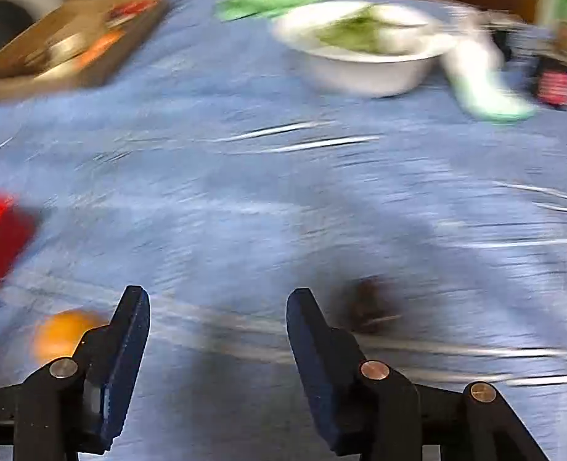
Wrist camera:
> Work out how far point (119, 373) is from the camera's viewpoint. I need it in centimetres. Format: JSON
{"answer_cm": 7.7}
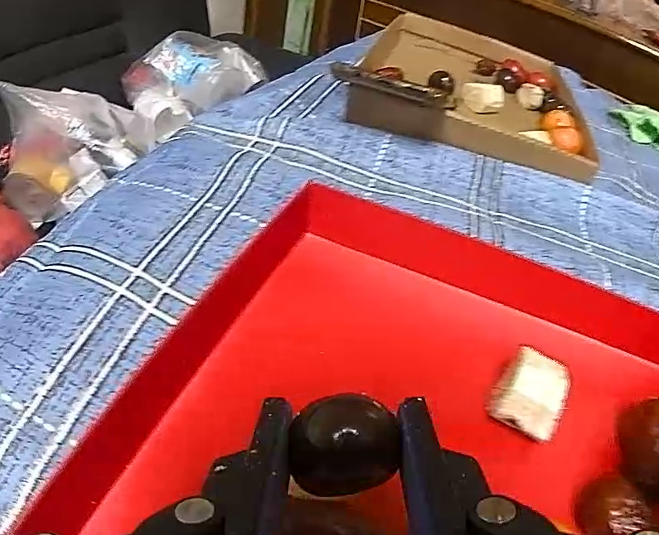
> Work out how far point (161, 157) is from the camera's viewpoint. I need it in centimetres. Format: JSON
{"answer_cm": 31.3}
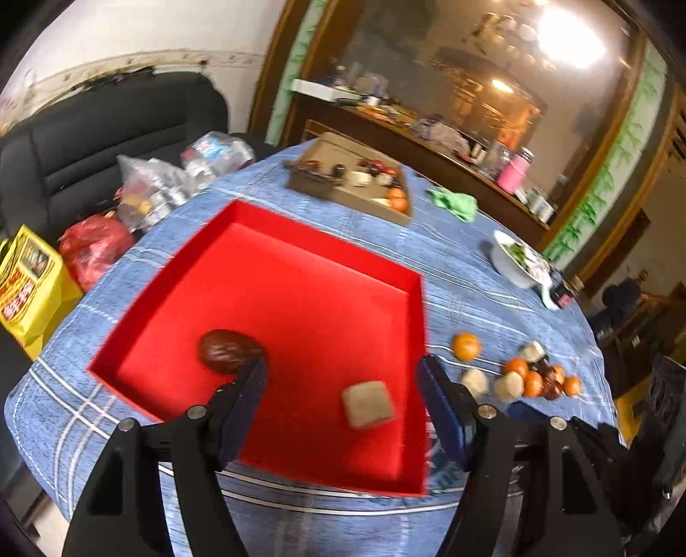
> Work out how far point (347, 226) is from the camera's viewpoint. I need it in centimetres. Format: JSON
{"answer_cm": 37.1}
